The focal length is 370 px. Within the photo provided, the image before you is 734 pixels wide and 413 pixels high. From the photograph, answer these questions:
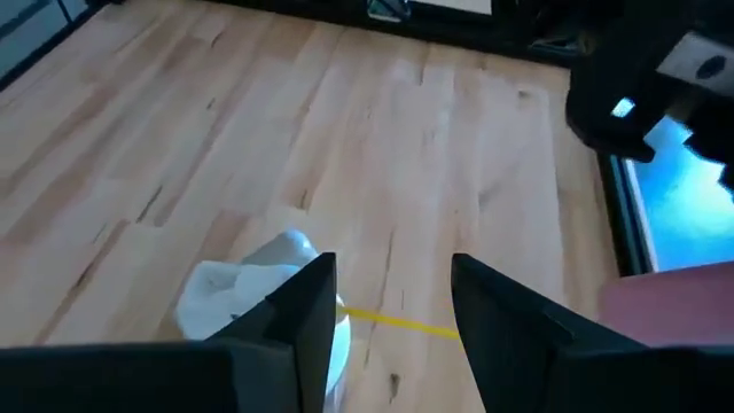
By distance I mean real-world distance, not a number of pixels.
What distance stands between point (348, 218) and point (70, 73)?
1.391 feet

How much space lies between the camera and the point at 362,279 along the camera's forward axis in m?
0.347

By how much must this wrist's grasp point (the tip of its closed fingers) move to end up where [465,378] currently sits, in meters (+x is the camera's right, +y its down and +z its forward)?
(0.070, 0.121, 0.195)

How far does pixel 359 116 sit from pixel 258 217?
18.7cm

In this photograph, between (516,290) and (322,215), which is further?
(322,215)

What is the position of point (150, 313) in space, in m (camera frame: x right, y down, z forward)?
(-0.183, 0.089, 0.313)

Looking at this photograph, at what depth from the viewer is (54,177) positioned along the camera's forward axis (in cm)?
38.6

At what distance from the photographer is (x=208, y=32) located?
556 millimetres

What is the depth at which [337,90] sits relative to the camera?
0.498 meters

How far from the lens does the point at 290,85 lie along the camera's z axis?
497mm

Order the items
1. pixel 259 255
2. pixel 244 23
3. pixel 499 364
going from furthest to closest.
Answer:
1. pixel 244 23
2. pixel 259 255
3. pixel 499 364

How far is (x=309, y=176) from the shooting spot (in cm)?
41.2

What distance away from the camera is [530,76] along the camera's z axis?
1.816 feet

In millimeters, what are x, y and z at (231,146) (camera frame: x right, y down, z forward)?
(-157, -72, 429)

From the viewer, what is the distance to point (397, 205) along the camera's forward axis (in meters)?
0.397

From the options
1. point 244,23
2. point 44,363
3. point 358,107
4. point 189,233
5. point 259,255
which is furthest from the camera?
point 244,23

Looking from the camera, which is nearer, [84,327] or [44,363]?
[44,363]

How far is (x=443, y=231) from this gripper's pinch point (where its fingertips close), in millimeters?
283

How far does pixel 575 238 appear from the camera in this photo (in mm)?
391

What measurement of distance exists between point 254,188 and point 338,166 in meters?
0.096

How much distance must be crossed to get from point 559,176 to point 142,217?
459 millimetres

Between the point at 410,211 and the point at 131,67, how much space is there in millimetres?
426

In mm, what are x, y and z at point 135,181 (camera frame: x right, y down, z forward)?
(-245, -28, 391)

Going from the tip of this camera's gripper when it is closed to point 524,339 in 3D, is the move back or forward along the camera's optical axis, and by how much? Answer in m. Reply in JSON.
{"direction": "back", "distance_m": 0.043}

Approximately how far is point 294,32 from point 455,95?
268mm

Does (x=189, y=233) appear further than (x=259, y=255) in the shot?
Yes

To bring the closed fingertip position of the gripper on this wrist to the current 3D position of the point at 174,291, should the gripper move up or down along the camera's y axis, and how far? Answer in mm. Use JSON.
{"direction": "down", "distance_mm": 55}
